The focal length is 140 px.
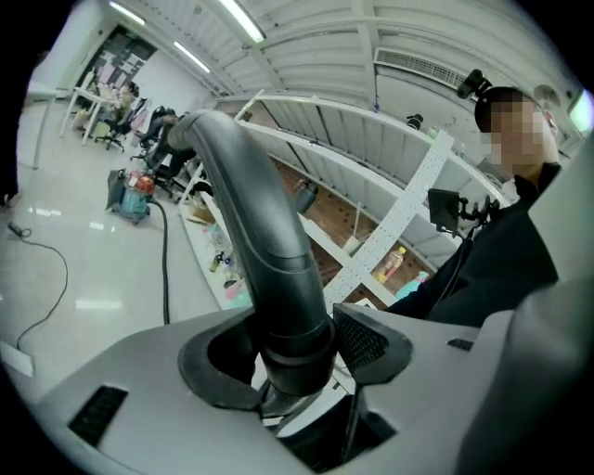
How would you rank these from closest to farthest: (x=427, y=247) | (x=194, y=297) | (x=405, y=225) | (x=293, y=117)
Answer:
(x=405, y=225)
(x=427, y=247)
(x=194, y=297)
(x=293, y=117)

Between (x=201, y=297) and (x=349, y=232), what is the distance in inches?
57.27

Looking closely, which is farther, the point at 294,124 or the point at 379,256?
the point at 294,124

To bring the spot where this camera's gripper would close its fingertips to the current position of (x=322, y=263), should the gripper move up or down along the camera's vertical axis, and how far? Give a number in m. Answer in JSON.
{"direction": "down", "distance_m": 0.210}

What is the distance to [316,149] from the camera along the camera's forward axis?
2.670 feet

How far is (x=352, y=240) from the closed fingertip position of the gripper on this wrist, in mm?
810

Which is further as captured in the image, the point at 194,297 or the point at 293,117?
the point at 293,117

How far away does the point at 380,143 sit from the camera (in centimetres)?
89.5

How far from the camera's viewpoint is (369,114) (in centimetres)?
70.8

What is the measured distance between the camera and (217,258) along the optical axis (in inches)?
44.54

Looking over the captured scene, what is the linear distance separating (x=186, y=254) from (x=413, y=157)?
2188mm

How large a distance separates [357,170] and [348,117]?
0.615 meters

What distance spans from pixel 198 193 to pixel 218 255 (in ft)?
3.357

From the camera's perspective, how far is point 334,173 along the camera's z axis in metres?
1.013

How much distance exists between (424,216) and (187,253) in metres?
1.940

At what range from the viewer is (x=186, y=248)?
129.9 cm

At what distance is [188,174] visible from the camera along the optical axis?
3.017 metres

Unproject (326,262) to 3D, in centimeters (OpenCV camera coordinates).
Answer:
(28.0, 25.1, 136.4)

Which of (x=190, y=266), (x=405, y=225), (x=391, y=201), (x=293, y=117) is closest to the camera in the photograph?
(x=405, y=225)

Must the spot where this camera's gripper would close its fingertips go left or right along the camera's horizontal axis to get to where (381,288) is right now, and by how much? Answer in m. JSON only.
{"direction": "right", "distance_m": 0.383}

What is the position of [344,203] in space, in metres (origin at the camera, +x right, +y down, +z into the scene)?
(0.468, -0.334, 1.345)

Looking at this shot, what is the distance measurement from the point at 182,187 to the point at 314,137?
2484 millimetres

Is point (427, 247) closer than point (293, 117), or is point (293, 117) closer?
point (427, 247)

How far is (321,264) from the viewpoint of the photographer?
4.527 feet

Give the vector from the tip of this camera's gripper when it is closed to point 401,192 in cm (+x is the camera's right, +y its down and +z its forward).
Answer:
(50.1, -27.3, 47.3)

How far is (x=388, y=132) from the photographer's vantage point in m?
0.740

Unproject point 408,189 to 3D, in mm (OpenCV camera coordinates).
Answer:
(544, -233, 565)
